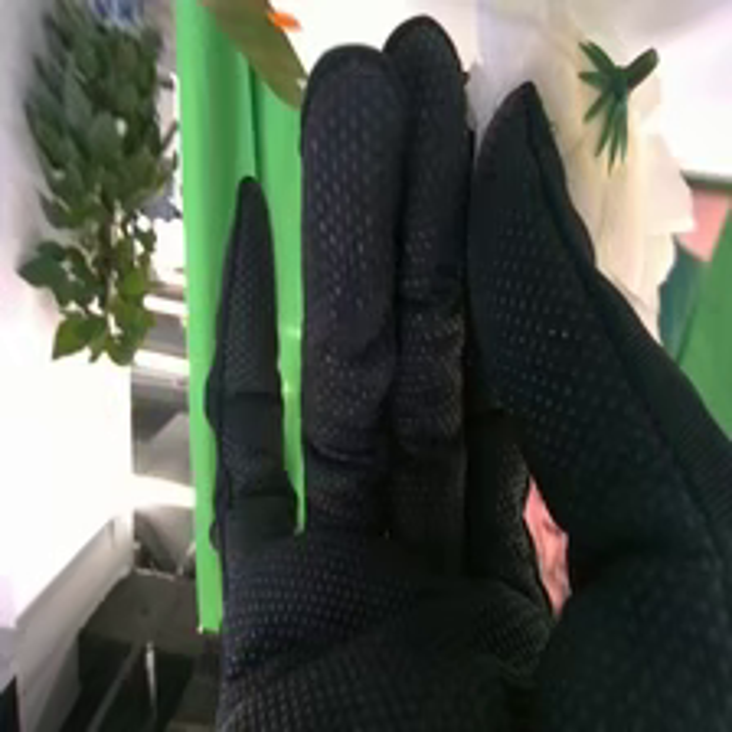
<question>Check whether the distance from the camera to point (70, 122) is below 5 ft. Write 1 for yes and 0 for no.</question>
<answer>0</answer>
